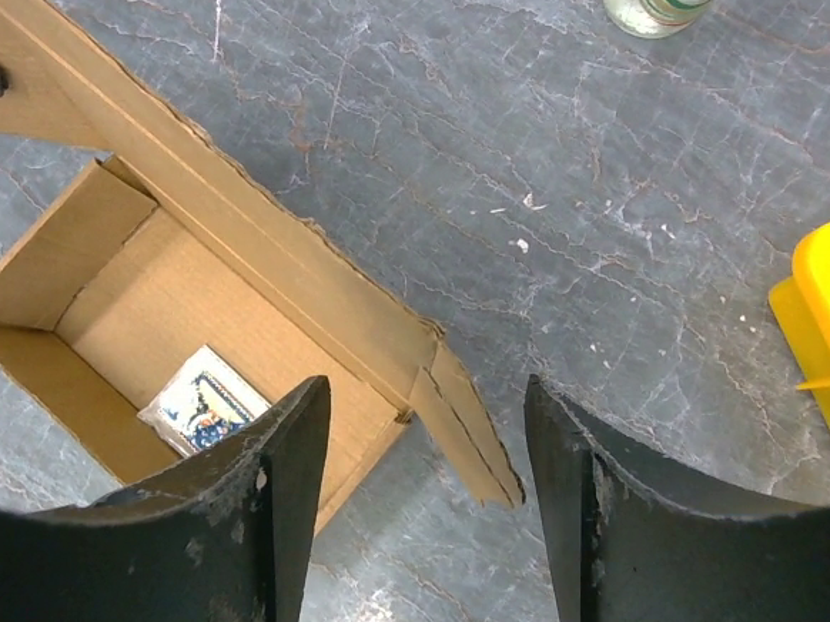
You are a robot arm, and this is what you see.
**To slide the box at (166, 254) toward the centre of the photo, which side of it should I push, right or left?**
left

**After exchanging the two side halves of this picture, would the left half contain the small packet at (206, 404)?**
no

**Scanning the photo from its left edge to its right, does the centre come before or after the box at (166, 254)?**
after

